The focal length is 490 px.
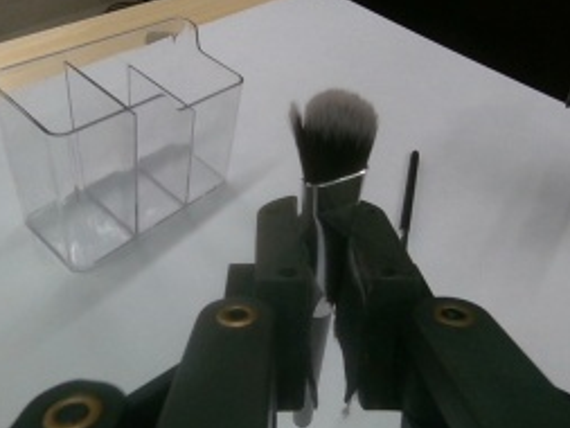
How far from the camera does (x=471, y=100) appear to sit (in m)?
0.509

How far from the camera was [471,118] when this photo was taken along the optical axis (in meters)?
0.486

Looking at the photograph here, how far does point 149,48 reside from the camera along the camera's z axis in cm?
29.3

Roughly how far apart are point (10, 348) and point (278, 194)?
194mm

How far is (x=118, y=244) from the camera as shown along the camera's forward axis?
0.290 m

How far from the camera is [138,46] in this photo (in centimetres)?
28.7

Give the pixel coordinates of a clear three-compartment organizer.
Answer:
(113, 129)

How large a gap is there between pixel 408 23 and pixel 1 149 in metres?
1.023

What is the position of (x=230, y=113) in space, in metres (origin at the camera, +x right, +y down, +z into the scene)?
(-0.034, -0.063, 0.304)

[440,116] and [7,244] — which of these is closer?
[7,244]

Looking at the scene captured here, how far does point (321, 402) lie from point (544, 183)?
0.301 meters

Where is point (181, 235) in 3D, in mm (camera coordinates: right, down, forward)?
(-67, 14, 313)

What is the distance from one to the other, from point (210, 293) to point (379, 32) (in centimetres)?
42.4

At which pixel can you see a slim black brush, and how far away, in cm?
(408, 194), 37.8 cm

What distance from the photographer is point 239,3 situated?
0.609 m

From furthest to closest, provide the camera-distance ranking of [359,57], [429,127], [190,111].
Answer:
[359,57], [429,127], [190,111]

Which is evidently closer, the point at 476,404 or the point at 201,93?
the point at 476,404

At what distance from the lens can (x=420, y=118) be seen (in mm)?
468

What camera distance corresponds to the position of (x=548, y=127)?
50.3 centimetres
